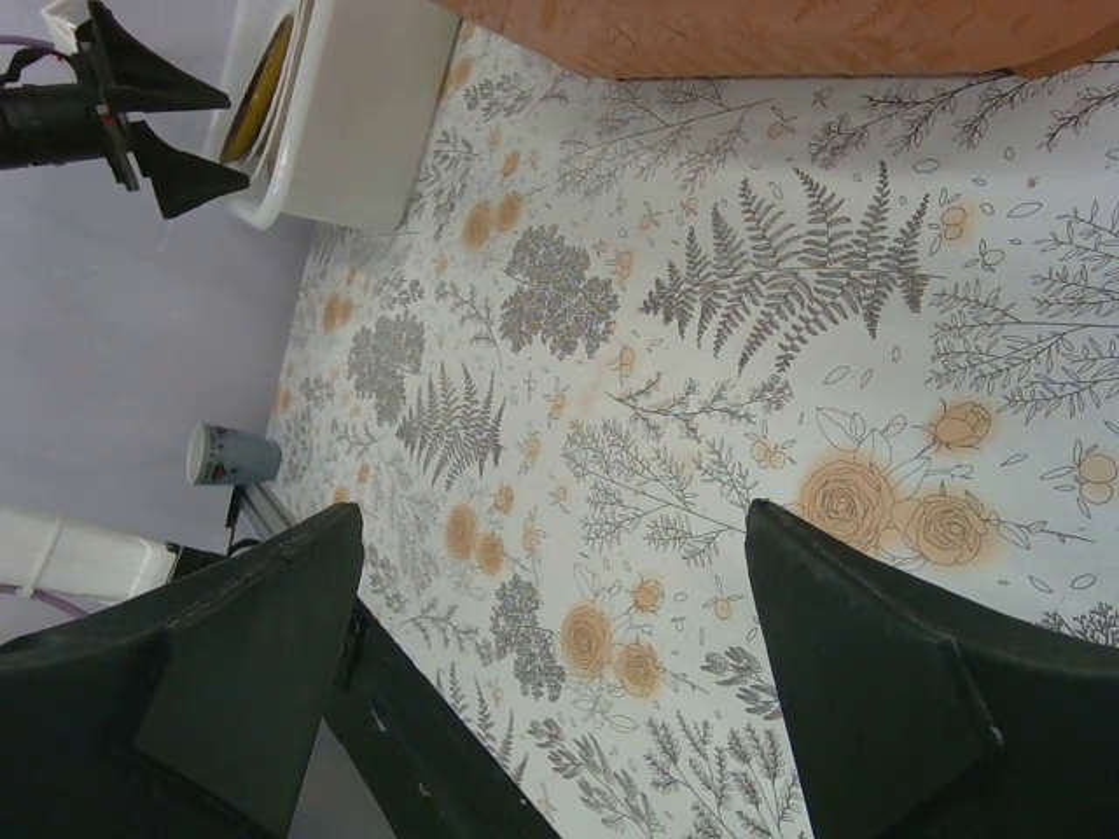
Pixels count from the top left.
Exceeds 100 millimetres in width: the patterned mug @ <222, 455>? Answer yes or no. No.
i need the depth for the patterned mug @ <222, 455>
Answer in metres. 0.756 metres.
